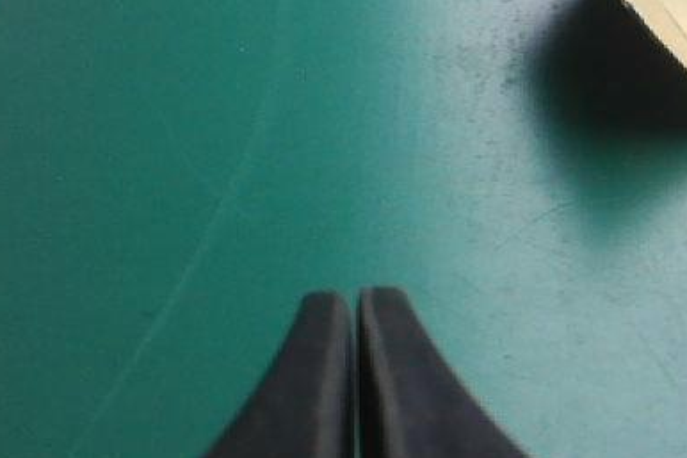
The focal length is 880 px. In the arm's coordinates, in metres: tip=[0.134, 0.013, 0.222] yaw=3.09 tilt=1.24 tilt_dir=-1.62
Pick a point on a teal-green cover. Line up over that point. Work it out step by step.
Teal-green cover: at (226, 97)
Spot straight below the gripper: below the image
Offset right in the image: about -0.060 m
Offset up in the image: about 0.283 m
Image right, in the arm's axes = (cos(yaw), sin(yaw)) = (cos(3.09), sin(3.09)) = (-0.999, 0.052)
Image up, in the arm's axes = (-sin(yaw), cos(yaw)) = (-0.052, -0.999)
Move = offset right * image right + offset up * image up = -0.060 * (-0.999, 0.052) + 0.283 * (-0.052, -0.999) = (0.045, -0.286) m
Target = tip + move = (0.134, 0.013) + (0.045, -0.286) = (0.179, -0.273) m
Distance to move = sqrt(0.045^2 + (-0.286)^2) = 0.290 m
Lined up to begin with (within 0.02 m)? 0.290 >= 0.02, so no
